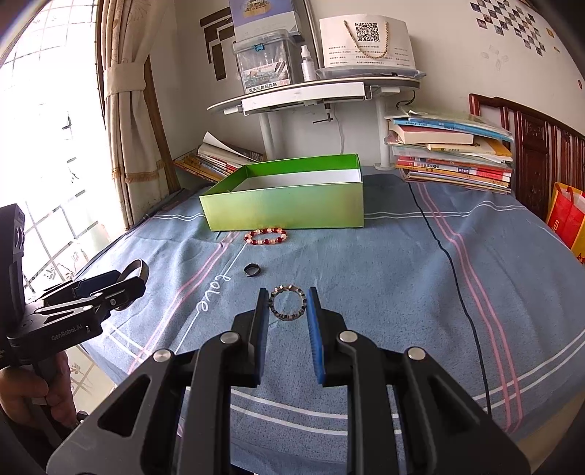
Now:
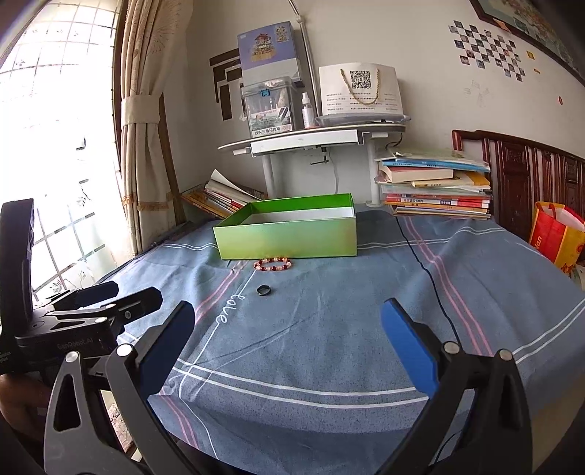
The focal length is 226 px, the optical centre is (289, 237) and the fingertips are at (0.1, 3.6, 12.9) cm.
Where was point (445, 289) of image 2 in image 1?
[467, 278]
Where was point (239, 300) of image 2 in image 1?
[224, 283]
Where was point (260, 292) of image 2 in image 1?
[248, 272]
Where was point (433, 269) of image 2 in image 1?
[453, 250]
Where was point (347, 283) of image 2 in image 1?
[350, 263]
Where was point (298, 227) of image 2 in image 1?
[296, 193]
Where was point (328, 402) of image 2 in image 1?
[315, 425]
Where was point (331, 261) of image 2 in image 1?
[332, 234]
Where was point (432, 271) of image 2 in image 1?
[451, 252]
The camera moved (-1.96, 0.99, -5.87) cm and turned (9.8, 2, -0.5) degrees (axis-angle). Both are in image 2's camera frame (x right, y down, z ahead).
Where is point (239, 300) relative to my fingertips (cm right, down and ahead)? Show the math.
Match in image 1: (224, 283)
Lens distortion: small
With the camera's turn undone = (224, 283) rotated by (-9.8, -2, 0.5) degrees = (211, 325)
Shift in x = 211 - 239 = -28 px
Pixels from centre = 211 - 289 = -78 px
Depth = (focal length * move right - pixels from centre * move ahead) / shift = (226 * (-1.96) - (-78) * (-5.87)) / (-28) = (-442.96 - 457.86) / (-28) = -900.82 / (-28) = 32.2 cm
Right of the camera: about -7.4 cm
Down from the camera: about 9.5 cm
From the fingertips = (right, down, depth) - fingertips = (-7.4, 9.5, 32.2) - (0.1, 3.6, 12.9) = (-7.5, 5.9, 19.3) cm
Between the fingers? no
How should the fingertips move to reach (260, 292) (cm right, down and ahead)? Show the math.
Match in image 1: (248, 272)
Lens distortion: small
With the camera's turn undone = (248, 272) rotated by (-9.8, -2, 0.5) degrees = (237, 313)
Shift in x = 237 - 260 = -23 px
Pixels from centre = 237 - 289 = -52 px
Depth = (focal length * move right - pixels from centre * move ahead) / shift = (226 * (-1.96) - (-52) * (-5.87)) / (-23) = (-442.96 - 305.24) / (-23) = -748.2 / (-23) = 32.5 cm
Right of the camera: about -4.2 cm
Down from the camera: about 8.1 cm
From the fingertips = (right, down, depth) - fingertips = (-4.2, 8.1, 32.5) - (0.1, 3.6, 12.9) = (-4.3, 4.5, 19.6) cm
Between the fingers? no
